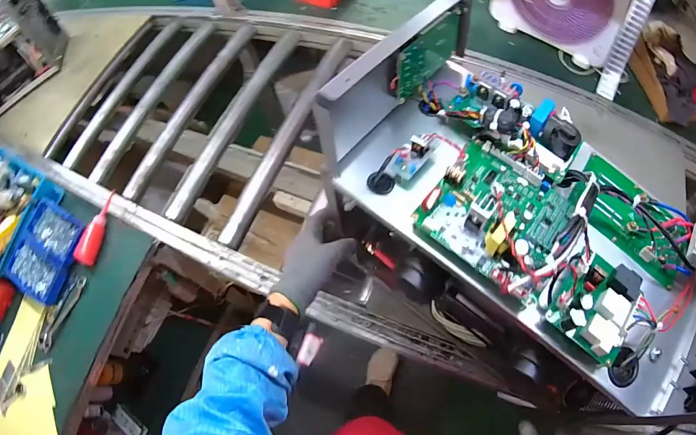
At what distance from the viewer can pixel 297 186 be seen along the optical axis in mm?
1030

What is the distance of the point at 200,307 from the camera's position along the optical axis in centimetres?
114.7

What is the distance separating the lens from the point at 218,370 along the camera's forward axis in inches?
14.10

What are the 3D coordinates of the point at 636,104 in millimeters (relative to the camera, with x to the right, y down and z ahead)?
(736, -291, 777)

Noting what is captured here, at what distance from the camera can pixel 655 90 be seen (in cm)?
74.2

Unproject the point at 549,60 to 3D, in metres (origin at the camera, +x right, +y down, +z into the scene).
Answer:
(0.522, -0.406, 0.866)

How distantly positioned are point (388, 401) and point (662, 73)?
1226 millimetres

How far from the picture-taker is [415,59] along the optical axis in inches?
15.69

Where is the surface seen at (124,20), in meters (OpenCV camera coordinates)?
(-0.774, -0.699, 1.097)

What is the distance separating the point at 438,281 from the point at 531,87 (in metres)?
0.59

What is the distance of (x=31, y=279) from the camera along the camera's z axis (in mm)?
660

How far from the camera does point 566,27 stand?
792 mm

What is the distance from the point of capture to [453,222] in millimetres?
379

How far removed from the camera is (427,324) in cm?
62.2
